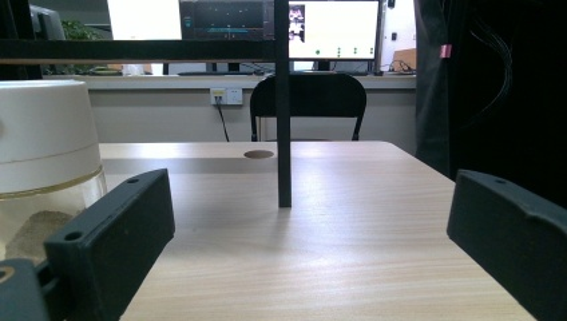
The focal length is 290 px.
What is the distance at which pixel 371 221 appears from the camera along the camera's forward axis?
0.235 m

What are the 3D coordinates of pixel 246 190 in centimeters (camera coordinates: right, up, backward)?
(-3.8, -3.2, -30.7)

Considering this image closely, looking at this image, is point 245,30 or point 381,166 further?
point 245,30

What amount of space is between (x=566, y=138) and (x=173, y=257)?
1422 millimetres

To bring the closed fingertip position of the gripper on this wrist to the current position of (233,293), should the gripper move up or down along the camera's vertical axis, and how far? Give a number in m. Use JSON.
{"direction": "down", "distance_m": 0.065}

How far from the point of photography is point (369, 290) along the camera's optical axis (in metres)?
0.158

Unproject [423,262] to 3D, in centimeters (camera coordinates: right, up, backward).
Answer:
(8.8, -6.4, -18.2)

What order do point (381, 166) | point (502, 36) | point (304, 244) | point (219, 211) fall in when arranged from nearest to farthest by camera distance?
1. point (304, 244)
2. point (219, 211)
3. point (381, 166)
4. point (502, 36)

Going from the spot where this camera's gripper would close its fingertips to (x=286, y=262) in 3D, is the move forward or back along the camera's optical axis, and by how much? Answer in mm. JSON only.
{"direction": "forward", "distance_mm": 71}

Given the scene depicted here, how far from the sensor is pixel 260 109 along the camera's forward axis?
0.953 m

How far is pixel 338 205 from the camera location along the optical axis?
265mm

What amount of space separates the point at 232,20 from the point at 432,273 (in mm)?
1841

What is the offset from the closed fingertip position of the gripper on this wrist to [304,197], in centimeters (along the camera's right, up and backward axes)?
(1.2, -3.0, -17.2)

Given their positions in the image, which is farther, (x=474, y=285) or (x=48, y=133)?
(x=474, y=285)

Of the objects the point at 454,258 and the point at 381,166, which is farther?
the point at 381,166

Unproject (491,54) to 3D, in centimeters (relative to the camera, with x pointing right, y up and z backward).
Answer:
(83.7, 42.4, -115.7)

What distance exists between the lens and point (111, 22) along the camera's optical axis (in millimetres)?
3711

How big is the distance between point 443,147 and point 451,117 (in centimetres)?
13.2

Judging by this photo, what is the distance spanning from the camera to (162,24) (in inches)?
138.28

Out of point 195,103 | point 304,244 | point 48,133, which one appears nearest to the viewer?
point 48,133

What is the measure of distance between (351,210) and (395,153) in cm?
23.8

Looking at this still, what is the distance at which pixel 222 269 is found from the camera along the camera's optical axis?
6.96 inches

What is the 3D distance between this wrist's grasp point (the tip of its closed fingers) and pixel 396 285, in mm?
97

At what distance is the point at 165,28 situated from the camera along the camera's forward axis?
3.516 m

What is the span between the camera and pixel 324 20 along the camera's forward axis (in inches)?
67.05

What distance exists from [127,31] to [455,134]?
4010 mm

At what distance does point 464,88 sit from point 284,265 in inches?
51.93
